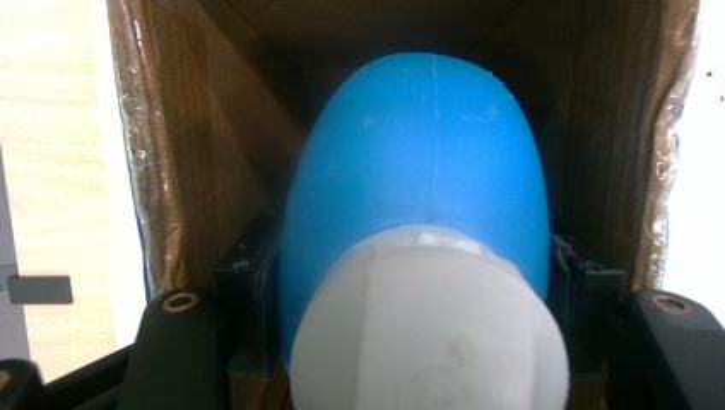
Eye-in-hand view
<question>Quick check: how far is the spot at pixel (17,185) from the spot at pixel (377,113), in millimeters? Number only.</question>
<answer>307</answer>
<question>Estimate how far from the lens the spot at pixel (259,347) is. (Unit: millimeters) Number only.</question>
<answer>73</answer>
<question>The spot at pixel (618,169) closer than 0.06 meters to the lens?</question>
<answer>no</answer>
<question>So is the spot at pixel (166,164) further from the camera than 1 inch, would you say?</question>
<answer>yes</answer>
